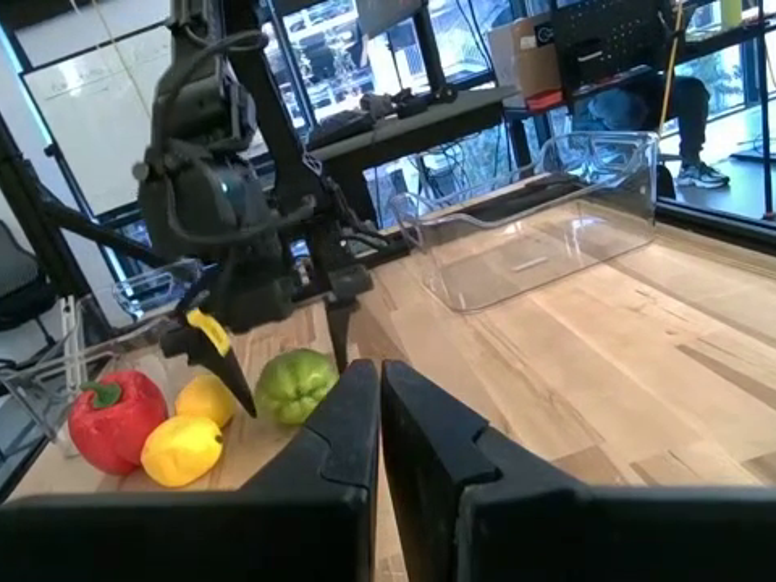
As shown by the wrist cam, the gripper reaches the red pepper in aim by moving down.
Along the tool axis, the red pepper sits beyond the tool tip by 27.8 centimeters.
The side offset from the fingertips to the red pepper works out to 19.0 centimeters to the left.
